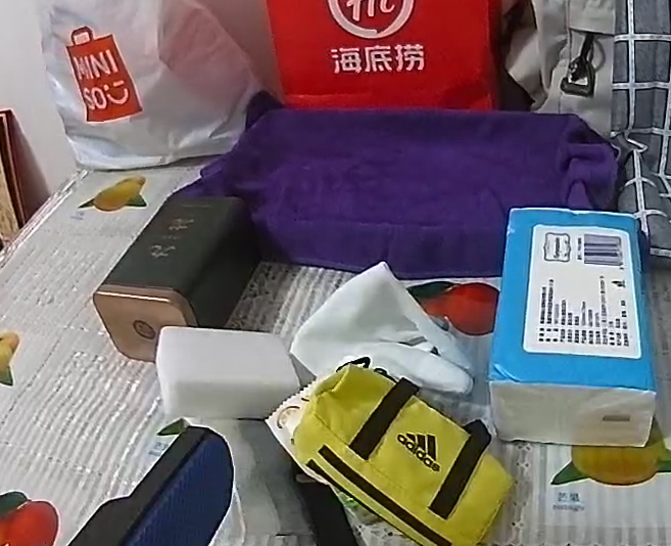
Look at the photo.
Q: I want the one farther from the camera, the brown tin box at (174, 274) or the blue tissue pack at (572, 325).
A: brown tin box
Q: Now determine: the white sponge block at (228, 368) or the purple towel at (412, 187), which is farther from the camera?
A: purple towel
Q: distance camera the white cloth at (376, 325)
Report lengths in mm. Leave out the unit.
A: 385
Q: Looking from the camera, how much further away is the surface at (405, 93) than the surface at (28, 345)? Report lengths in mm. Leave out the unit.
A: 126
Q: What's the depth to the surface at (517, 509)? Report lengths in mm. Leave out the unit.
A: 307
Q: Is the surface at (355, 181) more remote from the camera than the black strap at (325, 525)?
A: Yes
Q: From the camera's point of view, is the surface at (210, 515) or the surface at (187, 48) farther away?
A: surface at (187, 48)
